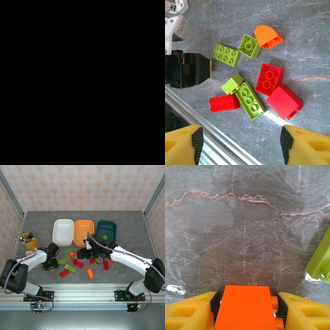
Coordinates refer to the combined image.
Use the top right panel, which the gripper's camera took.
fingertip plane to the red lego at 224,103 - 15.9 cm
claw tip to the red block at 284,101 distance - 11.9 cm
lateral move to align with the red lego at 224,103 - Left by 3.4 cm
